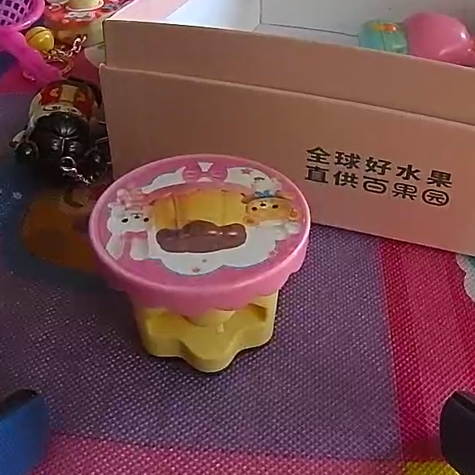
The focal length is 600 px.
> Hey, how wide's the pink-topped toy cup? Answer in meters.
Measured across, the pink-topped toy cup comes to 0.052 m.
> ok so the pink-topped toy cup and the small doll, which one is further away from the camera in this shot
In terms of distance to the camera, between the pink-topped toy cup and the small doll the larger belongs to the small doll.
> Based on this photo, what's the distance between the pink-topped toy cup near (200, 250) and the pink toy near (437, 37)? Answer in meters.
distance from the pink-topped toy cup to the pink toy is roughly 0.217 m
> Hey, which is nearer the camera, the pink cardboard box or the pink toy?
Of the two, the pink cardboard box and the pink toy, the one nearest the camera is the pink cardboard box.
